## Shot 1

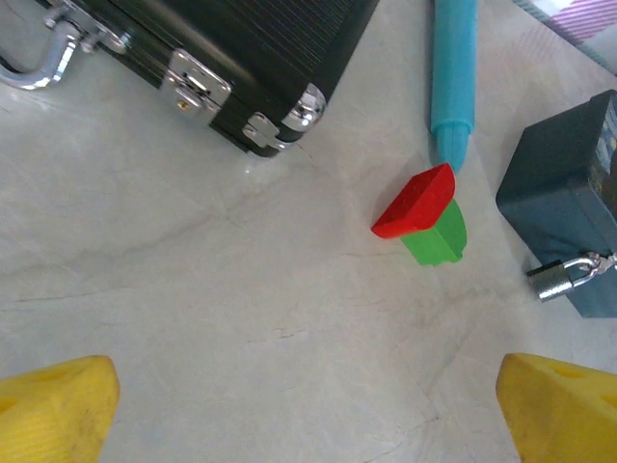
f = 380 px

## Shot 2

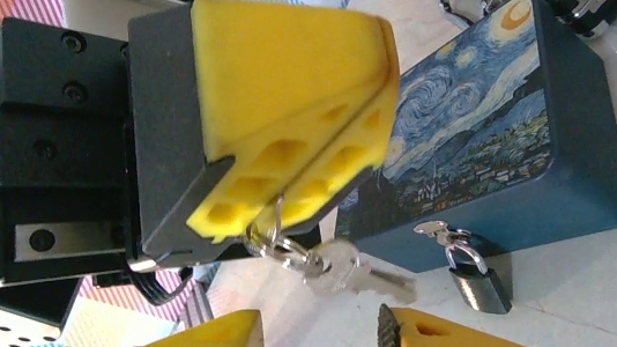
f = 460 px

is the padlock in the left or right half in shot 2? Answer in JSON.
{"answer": "right"}
